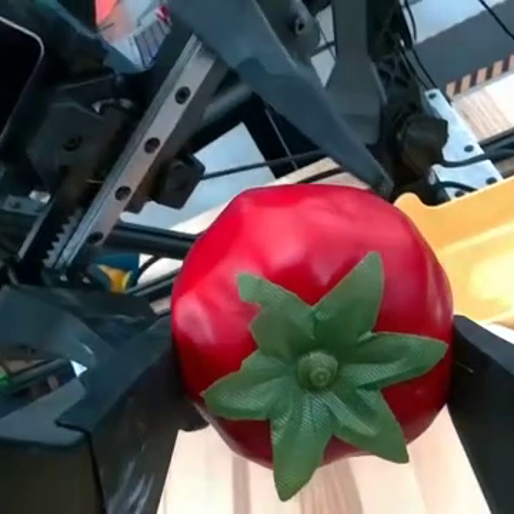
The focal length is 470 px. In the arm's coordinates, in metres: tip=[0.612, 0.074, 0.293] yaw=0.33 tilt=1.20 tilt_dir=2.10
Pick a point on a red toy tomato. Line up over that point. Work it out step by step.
Red toy tomato: pixel (309, 321)
Going straight down, the gripper lands at: (313, 339)
Gap right in the image ≈ 0.008 m
Gap up in the image ≈ -0.013 m (measured in the arm's xy plane; from this camera angle, the point appears above the landing spot)
Image right, in the arm's axes = (cos(yaw), sin(yaw)) = (cos(0.33), sin(0.33)) = (0.946, 0.324)
Image up, in the arm's axes = (-sin(yaw), cos(yaw)) = (-0.324, 0.946)
Move = gap right × image right + gap up × image up = 0.008 × (0.946, 0.324) + (-0.013) × (-0.324, 0.946) = (0.012, -0.010) m
Target = tip + move = (0.612, 0.074) + (0.012, -0.010) = (0.624, 0.064) m
Distance to move = √(0.012² + (-0.010)²) = 0.016 m
Lined up to begin with (within 0.02 m)? 0.016 < 0.02, so yes
